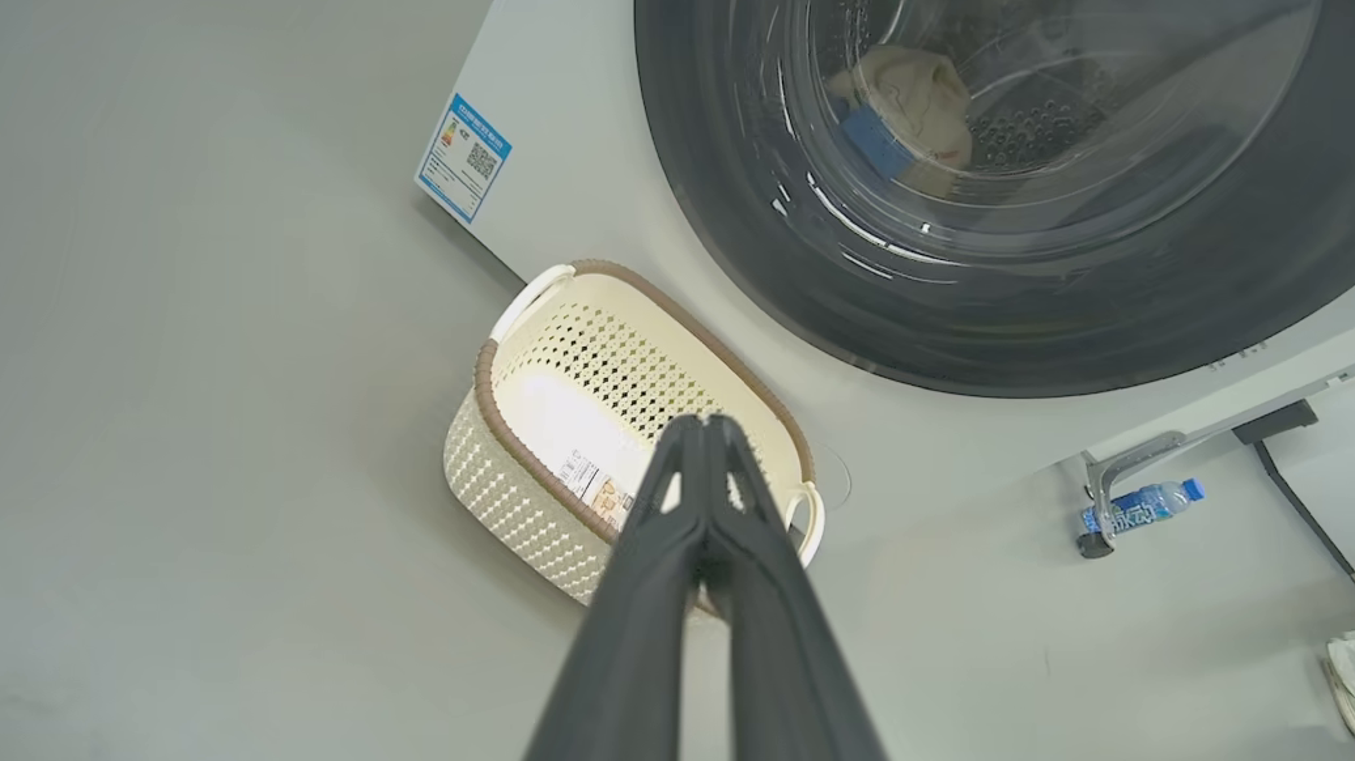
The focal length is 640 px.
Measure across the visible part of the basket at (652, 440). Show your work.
Real span ~ 24.4 cm
Edges: (539, 570), (730, 352)
Span in the image = sqrt((730 - 539)**2 + (570 - 352)**2) = 290 px
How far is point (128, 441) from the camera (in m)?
0.385
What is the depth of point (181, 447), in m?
0.400
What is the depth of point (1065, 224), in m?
0.447
